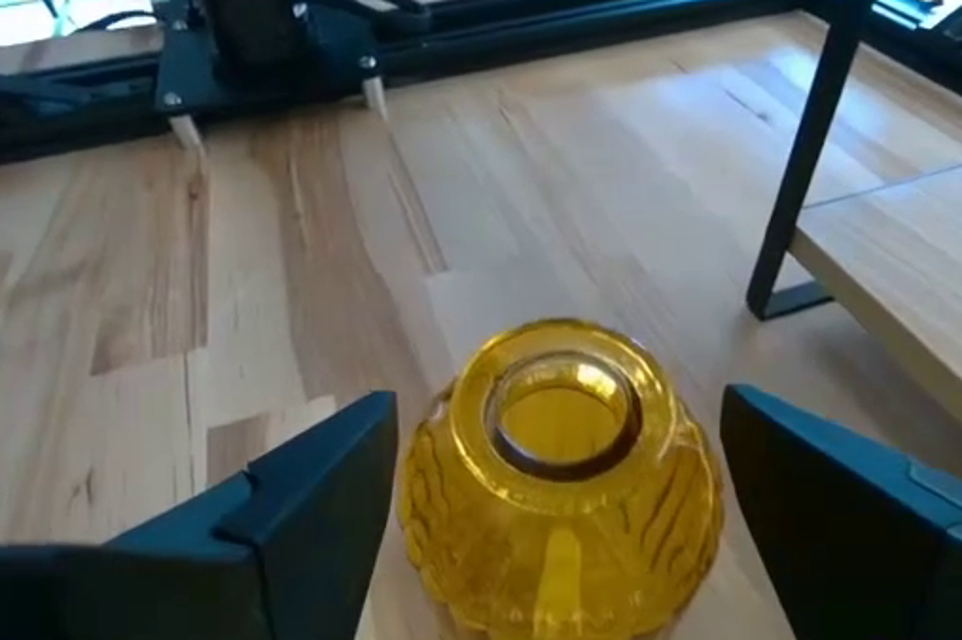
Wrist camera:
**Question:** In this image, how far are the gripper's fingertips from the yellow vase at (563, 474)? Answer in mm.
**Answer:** Distance is 20 mm.

